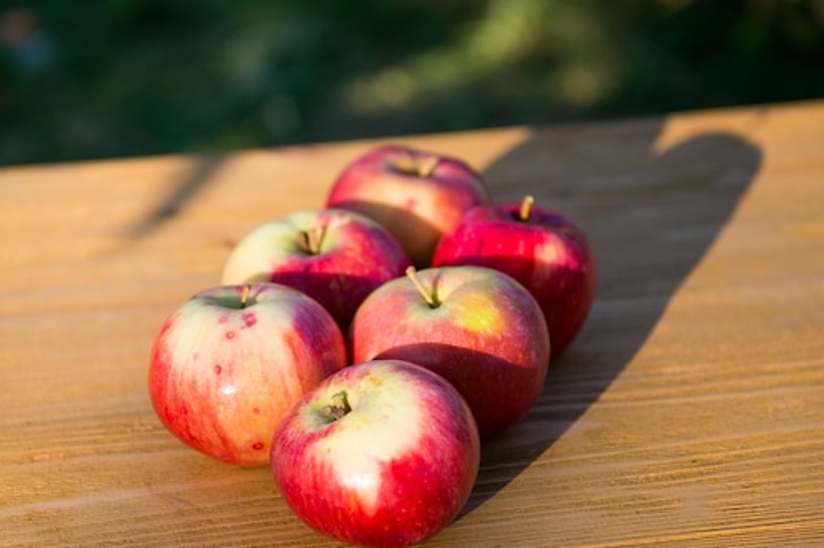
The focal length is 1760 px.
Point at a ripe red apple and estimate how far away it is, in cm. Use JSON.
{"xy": [378, 454], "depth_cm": 59.7}
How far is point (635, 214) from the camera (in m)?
0.87
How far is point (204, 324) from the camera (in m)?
0.65
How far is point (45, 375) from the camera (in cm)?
73.7
